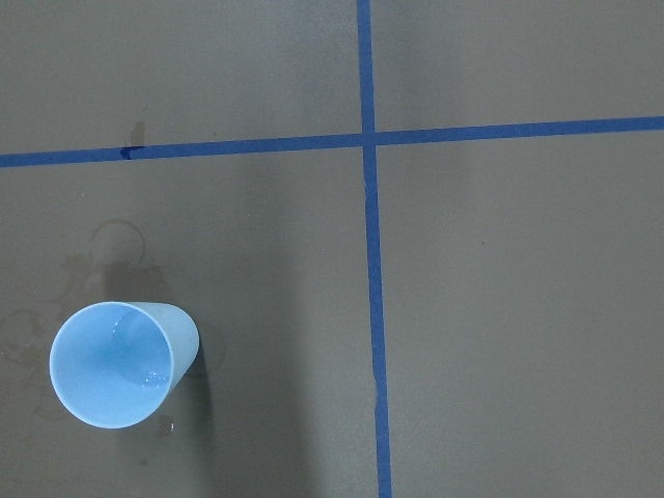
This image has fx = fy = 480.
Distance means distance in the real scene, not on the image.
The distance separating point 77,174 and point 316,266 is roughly 20.1 centimeters.
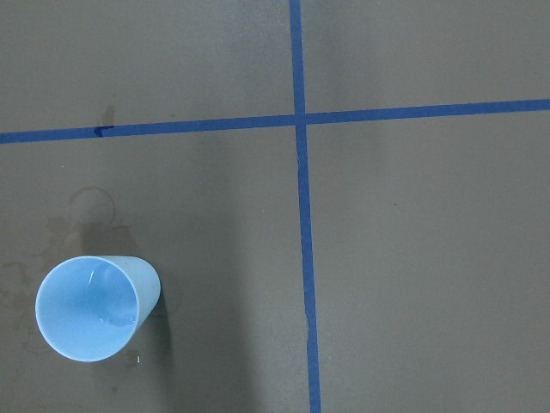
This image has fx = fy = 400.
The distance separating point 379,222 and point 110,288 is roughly 25.4 centimeters.
